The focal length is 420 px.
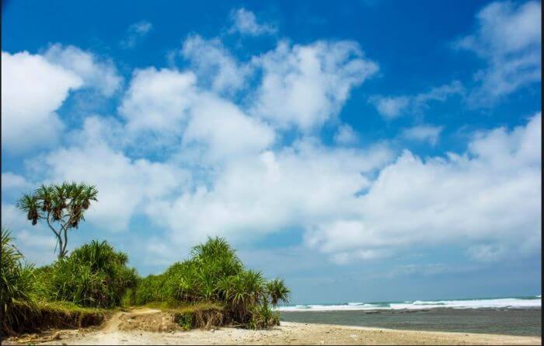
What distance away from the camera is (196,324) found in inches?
701

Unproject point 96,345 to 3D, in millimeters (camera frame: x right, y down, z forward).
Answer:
(-5134, 5055, 12445)

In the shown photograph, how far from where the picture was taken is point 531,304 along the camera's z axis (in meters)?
55.7

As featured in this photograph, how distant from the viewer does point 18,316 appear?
1430 centimetres

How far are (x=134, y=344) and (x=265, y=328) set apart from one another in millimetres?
8195

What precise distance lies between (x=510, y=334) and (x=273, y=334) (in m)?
10.5

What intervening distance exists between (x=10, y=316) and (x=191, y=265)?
389 inches

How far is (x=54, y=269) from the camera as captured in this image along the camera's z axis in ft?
67.1

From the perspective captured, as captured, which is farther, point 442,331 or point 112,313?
point 442,331

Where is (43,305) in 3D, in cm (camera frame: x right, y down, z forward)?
(-836, 485, 1551)

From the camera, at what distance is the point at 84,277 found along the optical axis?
1909 cm

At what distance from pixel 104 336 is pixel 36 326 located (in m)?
2.61

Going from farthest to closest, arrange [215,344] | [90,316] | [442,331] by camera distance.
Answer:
[442,331], [90,316], [215,344]

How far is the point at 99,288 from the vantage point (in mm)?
19656

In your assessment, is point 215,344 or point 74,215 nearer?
point 215,344

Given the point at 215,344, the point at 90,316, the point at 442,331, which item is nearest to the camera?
the point at 215,344

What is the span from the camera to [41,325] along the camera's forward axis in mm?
15148

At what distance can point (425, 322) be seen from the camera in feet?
97.8

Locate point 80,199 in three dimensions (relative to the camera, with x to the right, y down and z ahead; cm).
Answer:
(-1305, 180, 2894)

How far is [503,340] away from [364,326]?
12792mm

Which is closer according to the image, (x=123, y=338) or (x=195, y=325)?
(x=123, y=338)

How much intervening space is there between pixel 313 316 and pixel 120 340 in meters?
34.8

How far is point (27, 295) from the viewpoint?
47.4ft
